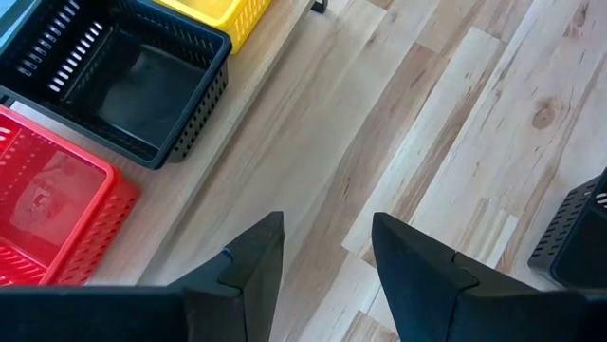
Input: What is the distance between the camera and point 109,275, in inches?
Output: 9.9 in
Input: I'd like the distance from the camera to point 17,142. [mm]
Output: 290 mm
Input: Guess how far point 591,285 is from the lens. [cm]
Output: 27.3 cm
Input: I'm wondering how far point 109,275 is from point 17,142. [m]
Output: 0.165 m
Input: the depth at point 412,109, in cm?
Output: 31.5 cm
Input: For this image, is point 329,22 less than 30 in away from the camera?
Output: Yes
